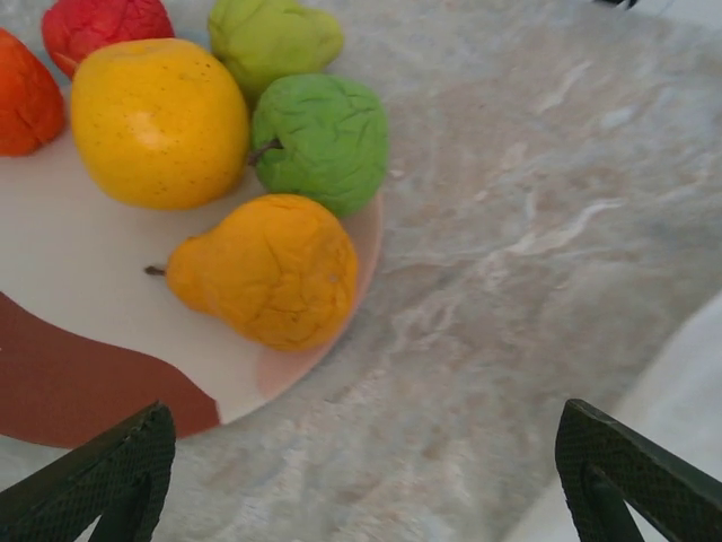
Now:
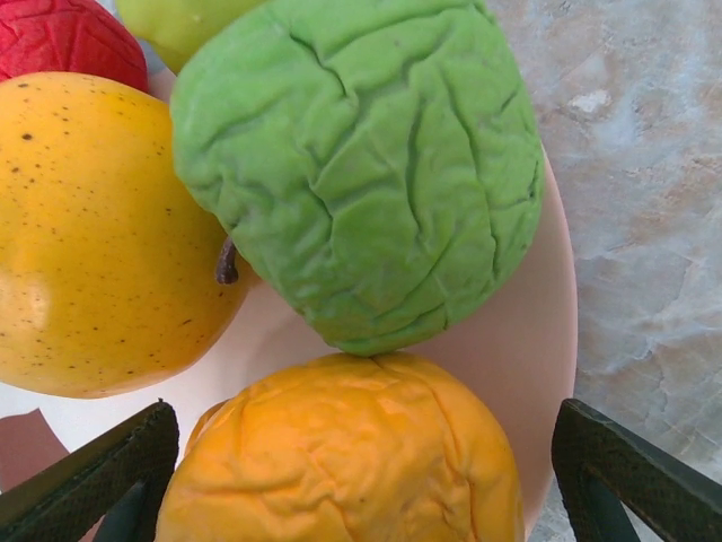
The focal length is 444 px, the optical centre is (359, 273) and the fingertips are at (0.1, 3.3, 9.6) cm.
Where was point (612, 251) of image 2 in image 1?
[394, 227]
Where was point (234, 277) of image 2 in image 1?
[256, 162]
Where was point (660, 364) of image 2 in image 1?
[405, 271]
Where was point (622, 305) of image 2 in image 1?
[395, 248]
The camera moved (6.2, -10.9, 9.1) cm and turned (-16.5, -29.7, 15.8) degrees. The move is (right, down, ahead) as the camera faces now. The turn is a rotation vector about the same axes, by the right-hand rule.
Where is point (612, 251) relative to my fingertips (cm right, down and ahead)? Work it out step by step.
Same point in image 1: (394, 227)
Lens distortion: small
Without the rotation = (394, 227) rotated by (16.5, 29.7, -15.8) degrees = (634, 15)
Shift in y = 15 - 251 = -236 px
Pixels from centre = 15 - 273 = -258 px
Depth = (focal length × move down - pixels from centre × move ahead) / shift = (444 × (-10.9) - (-258) × 9.1) / (-236) = (-4839.6 - (-2347.8)) / (-236) = -2491.8 / (-236) = 10.6 cm
Right of the camera = (x - centre x) × depth / focal length = (612 - 359) × 10.6 / 444 = 6.0 cm
Down from the camera = (y - centre y) × depth / focal length = (251 - 273) × 10.6 / 444 = -0.5 cm
Offset = (right, down, depth) - fingertips = (6.0, -0.5, 10.6) - (0.1, 3.3, 9.6) = (5.9, -3.8, 1.0) cm
Would closing now pinch that exact spot? no
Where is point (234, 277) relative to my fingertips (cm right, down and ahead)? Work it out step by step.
Same point in image 1: (256, 162)
Lens distortion: small
Without the rotation = (256, 162) rotated by (16.5, 29.7, -15.8) degrees = (442, 14)
Shift in y = 14 - 277 = -263 px
Pixels from centre = 14 - 273 = -259 px
Depth = (focal length × move down - pixels from centre × move ahead) / shift = (444 × (-10.9) - (-259) × 9.1) / (-263) = (-4839.6 - (-2356.9)) / (-263) = -2482.7 / (-263) = 9.4 cm
Right of the camera = (x - centre x) × depth / focal length = (234 - 359) × 9.4 / 444 = -2.6 cm
Down from the camera = (y - centre y) × depth / focal length = (277 - 273) × 9.4 / 444 = 0.1 cm
Offset = (right, down, depth) - fingertips = (-2.6, 0.1, 9.4) - (0.1, 3.3, 9.6) = (-2.7, -3.2, -0.2) cm
Would closing now pinch that exact spot? no
